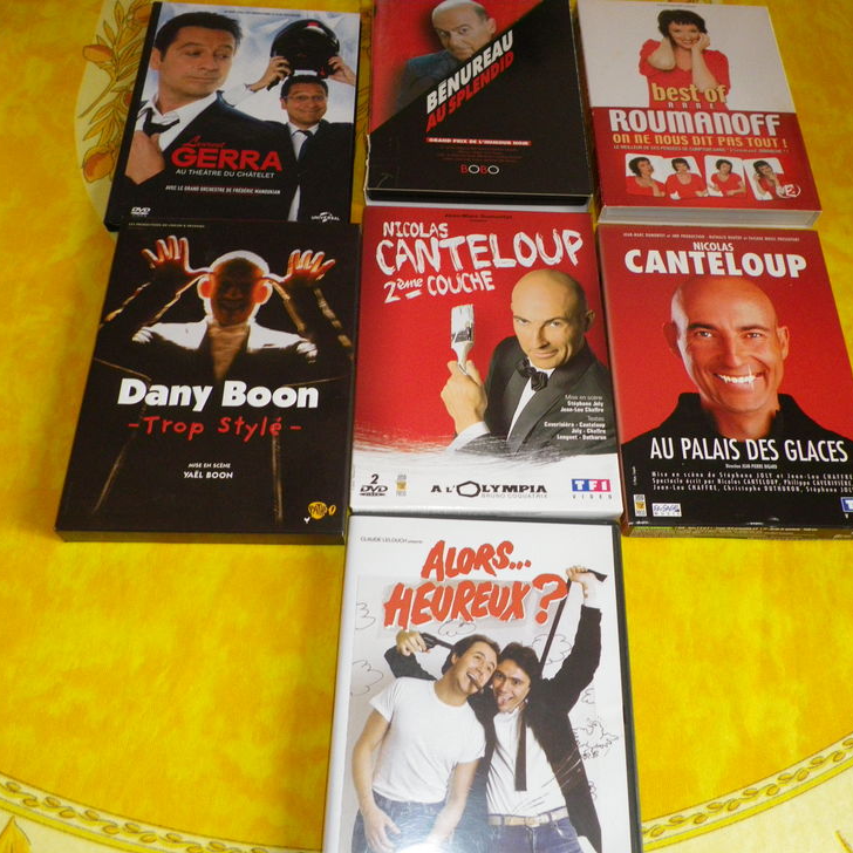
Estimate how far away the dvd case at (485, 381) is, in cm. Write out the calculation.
Opposite edges: (489, 209), (489, 515)
Physical span ≈ 16.9 cm
Span in pixels = 515 - 209 = 306 px
Focal length ≈ 950 px
Distance from the camera = focal length · physical span / span in pixels = 950 · 16.9 / 306 = 52.5 cm
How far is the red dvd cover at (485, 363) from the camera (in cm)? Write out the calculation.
Opposite edges: (489, 209), (489, 515)
Physical span ≈ 16.9 cm
Span in pixels = 515 - 209 = 306 px
Distance from the camera = focal length · physical span / span in pixels = 950 · 16.9 / 306 = 52.5 cm
